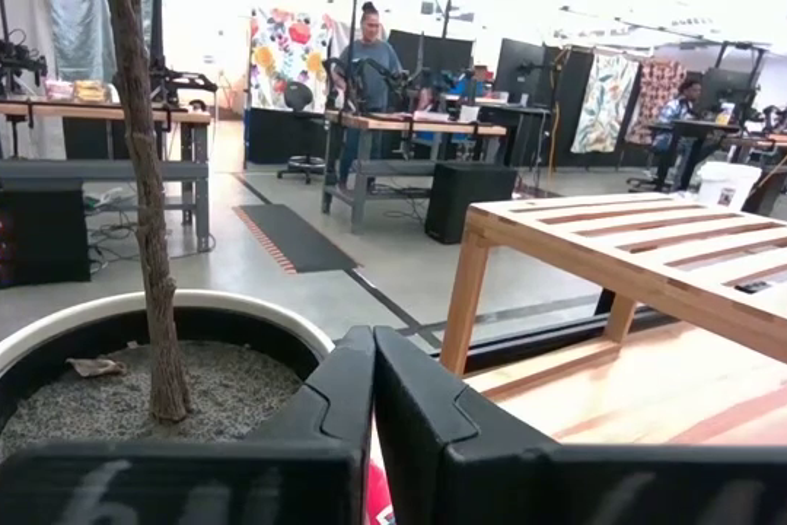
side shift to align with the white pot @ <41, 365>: 7.0 in left
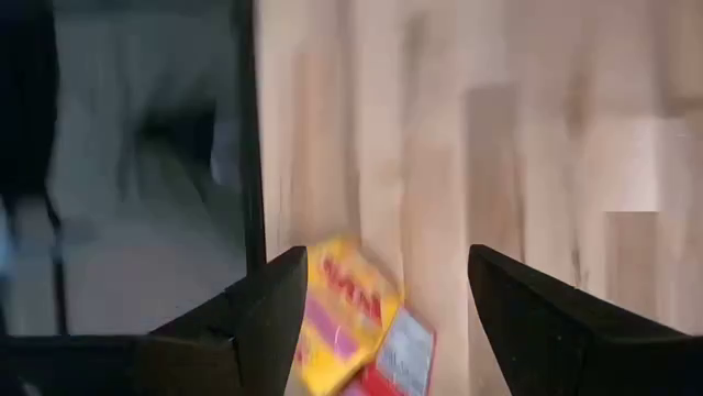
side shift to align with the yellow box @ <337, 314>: 0.9 in left
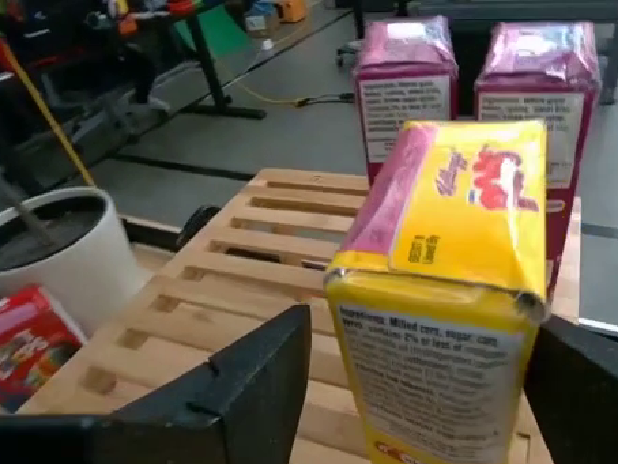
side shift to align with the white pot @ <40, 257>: 12.4 in left
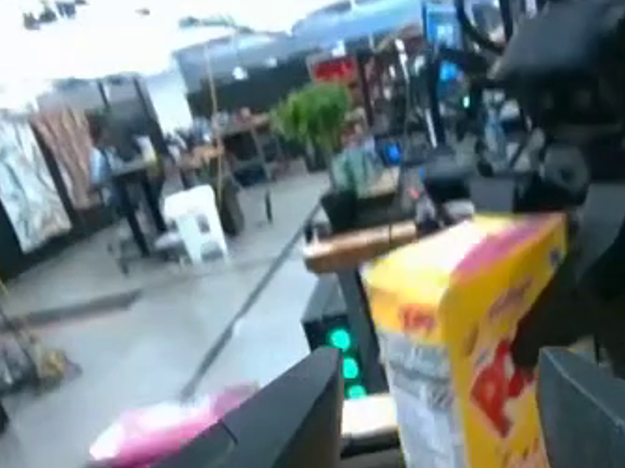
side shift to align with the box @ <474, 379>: 0.7 in right
